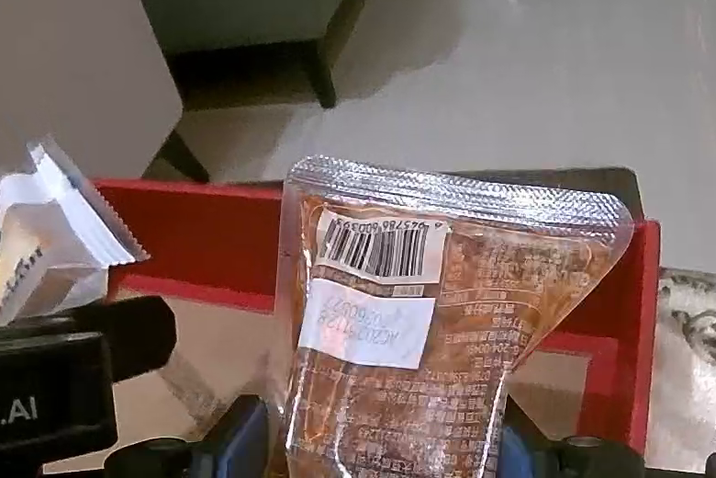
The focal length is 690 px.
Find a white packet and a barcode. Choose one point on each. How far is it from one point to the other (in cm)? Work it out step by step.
White packet: at (40, 248), depth ≈ 14.1 cm
Barcode: at (382, 248), depth ≈ 15.1 cm
Offset in the image plane ≈ 7.7 cm
Depth offset = 15.1 - 14.1 = 1.0 cm
Total distance = sqrt(offset in the image plane^2 + depth offset^2) = sqrt(7.7^2 + 1.0^2) = 7.8 cm
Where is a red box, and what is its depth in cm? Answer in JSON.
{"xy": [208, 240], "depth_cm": 30.8}
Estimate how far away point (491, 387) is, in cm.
13.4
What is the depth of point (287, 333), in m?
0.150
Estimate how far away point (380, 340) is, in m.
0.143
